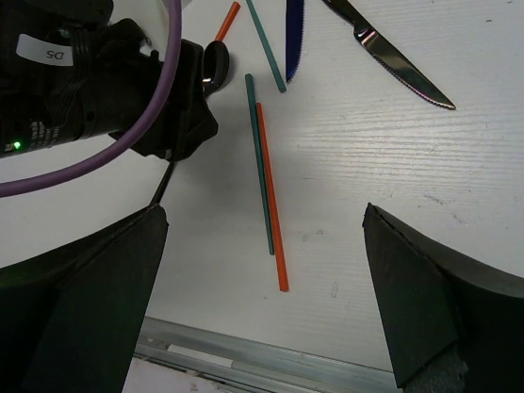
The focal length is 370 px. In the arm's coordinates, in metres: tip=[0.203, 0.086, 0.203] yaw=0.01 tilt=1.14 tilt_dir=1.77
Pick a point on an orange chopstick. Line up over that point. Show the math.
Orange chopstick: at (281, 263)
Spot straight below the gripper: (357, 234)
Offset right in the picture ≈ -0.071 m
Offset up in the picture ≈ -0.025 m
Picture right, in the arm's axes = (cos(yaw), sin(yaw)) = (cos(0.01), sin(0.01)) = (1.000, 0.010)
Picture up, in the arm's axes = (-sin(yaw), cos(yaw)) = (-0.010, 1.000)
Move = offset right × picture right + offset up × picture up = -0.071 × (1.000, 0.010) + (-0.025) × (-0.010, 1.000) = (-0.071, -0.026) m
New position = tip + move = (0.203, 0.086) + (-0.071, -0.026) = (0.132, 0.060) m
Distance to move = √((-0.071)² + (-0.026)²) = 0.076 m
Already lined up (within 0.02 m)? 0.076 ≥ 0.02, so no
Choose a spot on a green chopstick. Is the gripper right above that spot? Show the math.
Green chopstick: at (281, 84)
Spot straight below the gripper: (357, 234)
Offset right in the picture ≈ -0.070 m
Offset up in the picture ≈ 0.150 m
Picture right, in the arm's axes = (cos(yaw), sin(yaw)) = (cos(0.01), sin(0.01)) = (1.000, 0.010)
Picture up, in the arm's axes = (-sin(yaw), cos(yaw)) = (-0.010, 1.000)
Move = offset right × picture right + offset up × picture up = -0.070 × (1.000, 0.010) + 0.150 × (-0.010, 1.000) = (-0.072, 0.149) m
New position = tip + move = (0.203, 0.086) + (-0.072, 0.149) = (0.131, 0.235) m
Distance to move = √((-0.072)² + 0.149²) = 0.165 m
Lined up (within 0.02 m)? 0.165 ≥ 0.02, so no
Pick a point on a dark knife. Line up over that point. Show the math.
Dark knife: at (379, 48)
Spot straight below the gripper: (357, 234)
Offset right in the picture ≈ 0.029 m
Offset up in the picture ≈ 0.167 m
Picture right, in the arm's axes = (cos(yaw), sin(yaw)) = (cos(0.01), sin(0.01)) = (1.000, 0.010)
Picture up, in the arm's axes = (-sin(yaw), cos(yaw)) = (-0.010, 1.000)
Move = offset right × picture right + offset up × picture up = 0.029 × (1.000, 0.010) + 0.167 × (-0.010, 1.000) = (0.027, 0.167) m
New position = tip + move = (0.203, 0.086) + (0.027, 0.167) = (0.230, 0.253) m
Distance to move = √(0.027² + 0.167²) = 0.169 m
Already lined up (within 0.02 m)? 0.169 ≥ 0.02, so no
